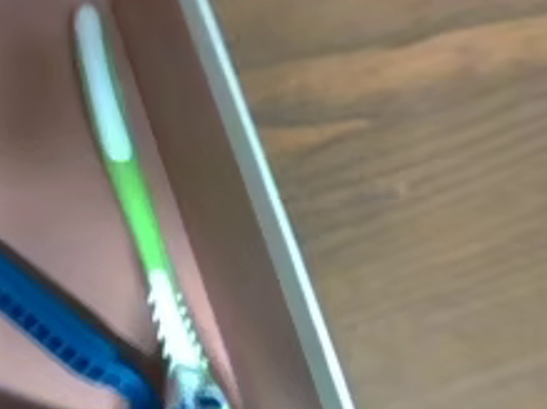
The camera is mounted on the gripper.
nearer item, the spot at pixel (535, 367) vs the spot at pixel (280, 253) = spot at pixel (280, 253)
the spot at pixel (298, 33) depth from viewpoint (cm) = 25
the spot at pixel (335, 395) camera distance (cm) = 14
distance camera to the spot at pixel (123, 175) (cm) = 22
